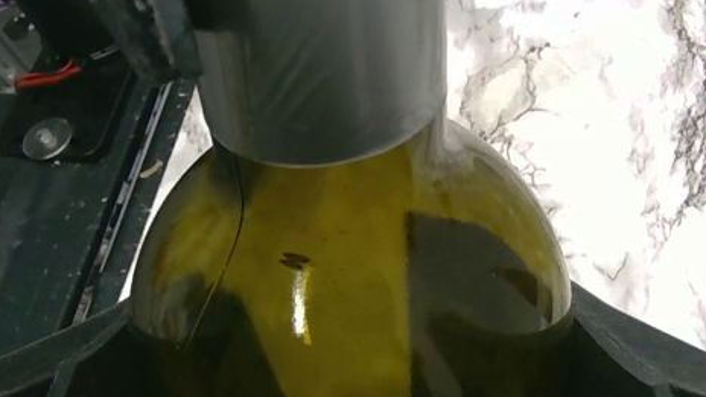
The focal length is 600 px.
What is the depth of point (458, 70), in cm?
36.9
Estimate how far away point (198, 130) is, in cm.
36.2
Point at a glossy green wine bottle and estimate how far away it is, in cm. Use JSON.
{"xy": [352, 323], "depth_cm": 7.3}
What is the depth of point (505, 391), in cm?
8.3
